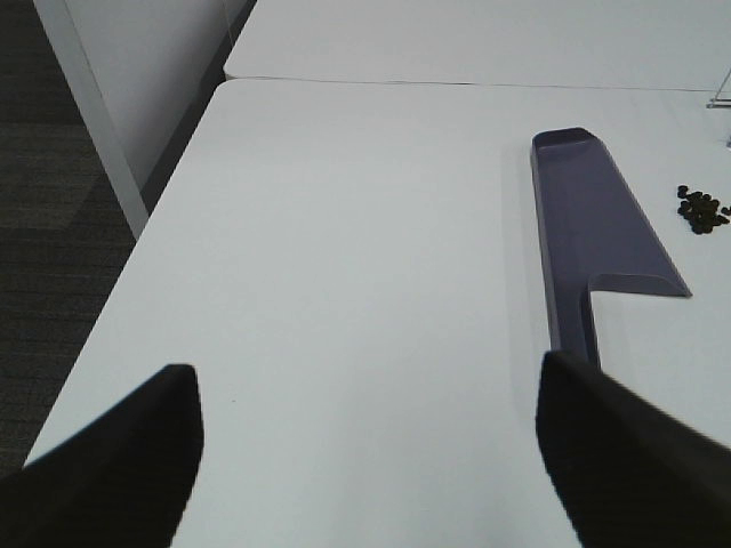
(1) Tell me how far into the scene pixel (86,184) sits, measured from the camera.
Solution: 168.2 cm
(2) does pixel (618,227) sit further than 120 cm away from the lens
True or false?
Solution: false
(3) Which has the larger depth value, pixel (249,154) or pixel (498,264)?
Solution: pixel (249,154)
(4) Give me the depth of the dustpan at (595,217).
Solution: 51.5 cm
